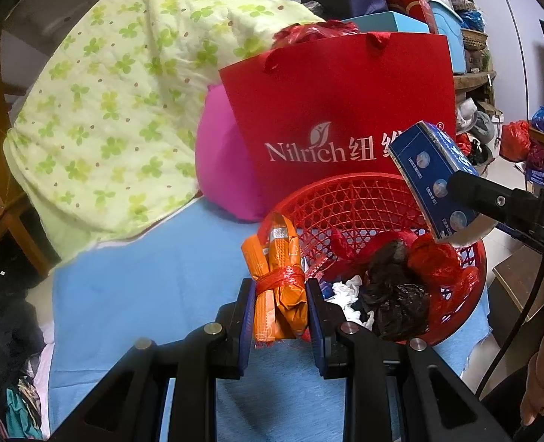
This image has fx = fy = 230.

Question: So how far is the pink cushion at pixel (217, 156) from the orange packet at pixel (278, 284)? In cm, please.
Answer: It's about 44.0 cm.

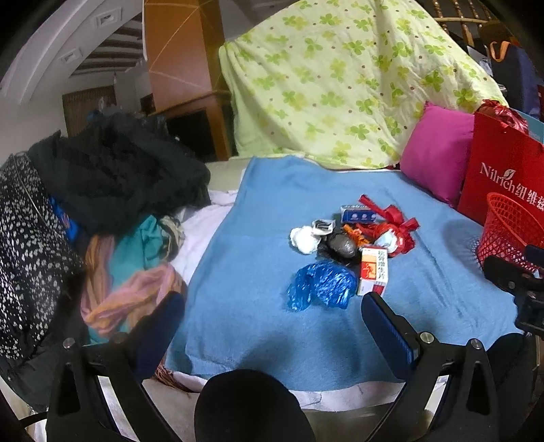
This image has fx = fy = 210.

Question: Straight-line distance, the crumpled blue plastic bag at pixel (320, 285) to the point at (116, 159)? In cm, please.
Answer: Roughly 74.1 cm.

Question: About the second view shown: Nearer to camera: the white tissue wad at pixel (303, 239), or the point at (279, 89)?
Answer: The white tissue wad at pixel (303, 239) sits closer.

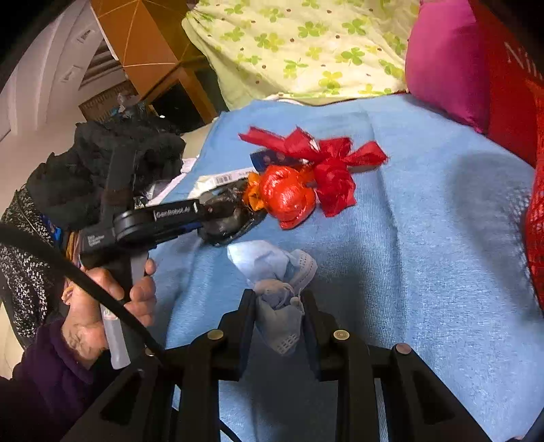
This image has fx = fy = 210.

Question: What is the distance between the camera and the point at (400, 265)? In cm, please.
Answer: Somewhere near 14.0 cm.

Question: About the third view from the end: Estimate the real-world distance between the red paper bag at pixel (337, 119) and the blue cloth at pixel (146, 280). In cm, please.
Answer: Looks like 52.0 cm.

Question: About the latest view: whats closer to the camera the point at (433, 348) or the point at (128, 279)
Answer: the point at (433, 348)

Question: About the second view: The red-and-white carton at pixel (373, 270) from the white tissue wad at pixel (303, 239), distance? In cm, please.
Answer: Looks like 16.7 cm.

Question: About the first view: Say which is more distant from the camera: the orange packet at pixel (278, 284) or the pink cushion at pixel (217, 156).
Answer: The farther one is the pink cushion.

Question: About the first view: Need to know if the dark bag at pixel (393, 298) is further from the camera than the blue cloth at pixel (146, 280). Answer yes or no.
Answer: no

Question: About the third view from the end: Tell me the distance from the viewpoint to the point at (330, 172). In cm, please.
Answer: 32.7 cm from the camera.

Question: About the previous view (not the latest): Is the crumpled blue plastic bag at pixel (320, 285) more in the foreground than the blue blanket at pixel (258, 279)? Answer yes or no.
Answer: yes

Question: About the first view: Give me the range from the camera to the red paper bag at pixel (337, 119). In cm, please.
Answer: The red paper bag at pixel (337, 119) sits about 26.4 cm away.

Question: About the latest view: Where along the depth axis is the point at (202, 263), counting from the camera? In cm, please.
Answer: It's 24.8 cm away.

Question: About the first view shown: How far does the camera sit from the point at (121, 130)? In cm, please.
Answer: It's 79.6 cm away.

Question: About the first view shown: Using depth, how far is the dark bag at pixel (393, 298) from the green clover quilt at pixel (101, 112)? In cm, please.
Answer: My estimate is 116.6 cm.

